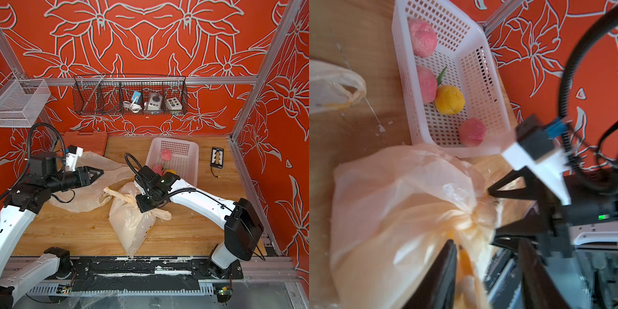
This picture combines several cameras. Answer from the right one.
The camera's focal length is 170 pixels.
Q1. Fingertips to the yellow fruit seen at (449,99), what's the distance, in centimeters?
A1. 33.6 cm

